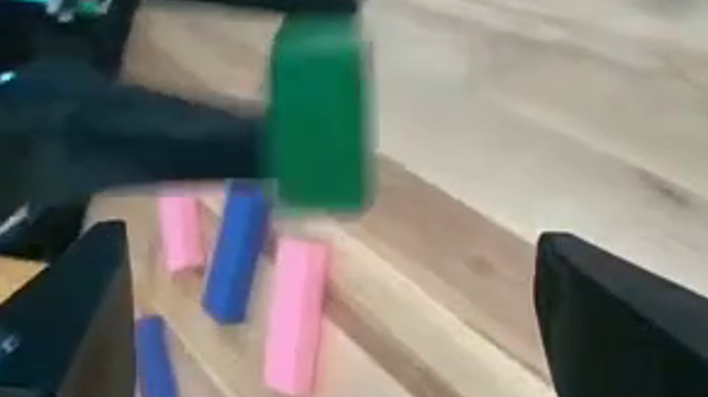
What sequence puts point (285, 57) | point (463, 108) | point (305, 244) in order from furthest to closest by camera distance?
point (305, 244) → point (463, 108) → point (285, 57)

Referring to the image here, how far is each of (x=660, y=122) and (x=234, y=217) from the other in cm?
23.8

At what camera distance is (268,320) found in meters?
0.41

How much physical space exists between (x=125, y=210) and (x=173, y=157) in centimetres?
45.3

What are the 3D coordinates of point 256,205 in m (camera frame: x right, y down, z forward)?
(-0.054, 0.003, 0.431)

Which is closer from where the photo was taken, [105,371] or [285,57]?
[105,371]

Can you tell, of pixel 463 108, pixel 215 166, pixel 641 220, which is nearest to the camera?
pixel 215 166

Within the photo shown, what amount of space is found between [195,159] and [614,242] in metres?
0.19

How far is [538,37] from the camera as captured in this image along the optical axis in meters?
0.31

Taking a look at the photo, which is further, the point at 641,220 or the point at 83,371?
the point at 641,220

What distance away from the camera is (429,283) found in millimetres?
348

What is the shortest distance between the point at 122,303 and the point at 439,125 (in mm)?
265

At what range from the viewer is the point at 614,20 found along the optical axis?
285 millimetres

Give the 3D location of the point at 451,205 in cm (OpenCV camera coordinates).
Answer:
(4.1, 0.2, 34.1)

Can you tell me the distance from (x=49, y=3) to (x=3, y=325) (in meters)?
0.57

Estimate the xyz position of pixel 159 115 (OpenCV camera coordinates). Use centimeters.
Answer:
(-3.6, -1.5, 14.4)

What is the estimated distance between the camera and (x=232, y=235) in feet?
1.43

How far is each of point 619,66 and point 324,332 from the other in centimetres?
19.6

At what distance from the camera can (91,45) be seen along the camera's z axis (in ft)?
1.88

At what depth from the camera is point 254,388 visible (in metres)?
0.44

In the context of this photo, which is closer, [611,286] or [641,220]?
[611,286]

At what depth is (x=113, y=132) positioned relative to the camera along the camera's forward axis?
0.448 feet

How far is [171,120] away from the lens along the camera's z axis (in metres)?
0.14
